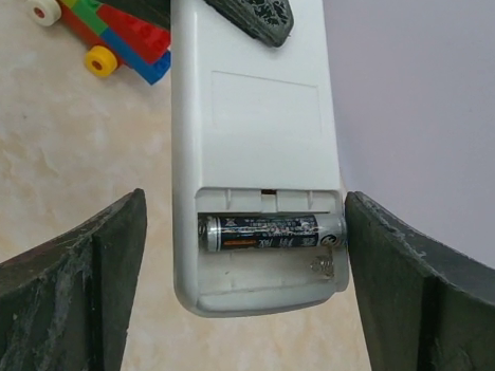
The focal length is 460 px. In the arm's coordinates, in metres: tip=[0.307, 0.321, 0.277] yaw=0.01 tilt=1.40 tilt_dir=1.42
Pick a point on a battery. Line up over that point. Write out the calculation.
Battery: at (268, 229)
Going straight down, the gripper lands at: (245, 203)
Error right in the image ≈ -0.006 m (as if seen from straight overhead; perspective puts the point's pixel right of the landing spot)
Error up in the image ≈ -0.014 m
Image right, in the arm's axes = (cos(yaw), sin(yaw)) = (cos(0.01), sin(0.01)) = (1.000, 0.010)
Image up, in the arm's axes = (-sin(yaw), cos(yaw)) = (-0.010, 1.000)
Move = error right × image right + error up × image up = -0.006 × (1.000, 0.010) + (-0.014) × (-0.010, 1.000) = (-0.006, -0.014) m
New position = tip + move = (0.307, 0.321) + (-0.006, -0.014) = (0.301, 0.307) m
Distance to move = √((-0.006)² + (-0.014)²) = 0.015 m
Lined up before the move (within 0.02 m)? 0.015 < 0.02, so yes
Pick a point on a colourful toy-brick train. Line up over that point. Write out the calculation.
Colourful toy-brick train: at (127, 42)
Going straight down, the gripper lands at: (245, 203)
Error right in the image ≈ 0.042 m (as if seen from straight overhead; perspective puts the point's pixel left of the landing spot)
Error up in the image ≈ 0.210 m
Image right, in the arm's axes = (cos(yaw), sin(yaw)) = (cos(0.01), sin(0.01)) = (1.000, 0.010)
Image up, in the arm's axes = (-sin(yaw), cos(yaw)) = (-0.010, 1.000)
Move = error right × image right + error up × image up = 0.042 × (1.000, 0.010) + 0.210 × (-0.010, 1.000) = (0.040, 0.210) m
New position = tip + move = (0.307, 0.321) + (0.040, 0.210) = (0.347, 0.531) m
Distance to move = √(0.040² + 0.210²) = 0.214 m
Lined up before the move (within 0.02 m)? 0.214 ≥ 0.02, so no
